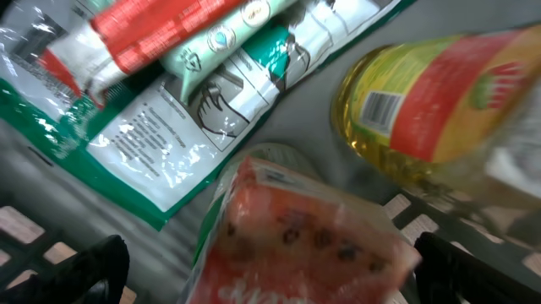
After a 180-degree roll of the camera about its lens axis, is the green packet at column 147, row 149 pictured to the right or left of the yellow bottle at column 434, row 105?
Right.

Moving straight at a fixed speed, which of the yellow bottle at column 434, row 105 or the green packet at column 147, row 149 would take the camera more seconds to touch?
The green packet.

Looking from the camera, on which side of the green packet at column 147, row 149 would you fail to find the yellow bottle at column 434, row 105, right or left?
Left.

